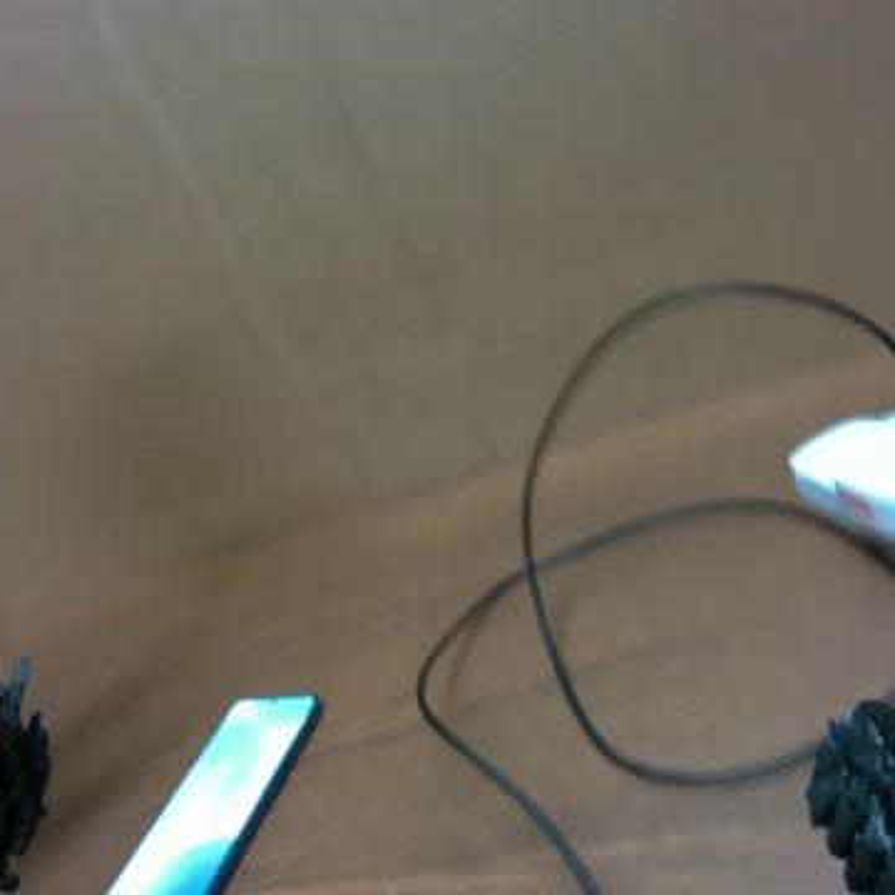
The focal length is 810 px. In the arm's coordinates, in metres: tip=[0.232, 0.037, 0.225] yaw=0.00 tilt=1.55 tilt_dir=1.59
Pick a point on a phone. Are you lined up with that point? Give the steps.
Phone: pixel (200, 834)
Where the gripper would land if it went straight down: below the picture
Gap right in the picture ≈ -0.258 m
Gap up in the picture ≈ 0.234 m
Picture right, in the arm's axes = (cos(yaw), sin(yaw)) = (cos(0.00), sin(0.00)) = (1.000, 0.000)
Picture up, in the arm's axes = (-sin(yaw), cos(yaw)) = (0.000, 1.000)
Move = gap right * picture right + gap up * picture up = -0.258 * (1.000, 0.000) + 0.234 * (0.000, 1.000) = (-0.258, 0.234) m
Target = tip + move = (0.232, 0.037) + (-0.258, 0.234) = (-0.026, 0.271) m
Length of the move = sqrt((-0.258)^2 + 0.234^2) = 0.348 m
Lined up (within 0.02 m)? 0.348 >= 0.02, so no
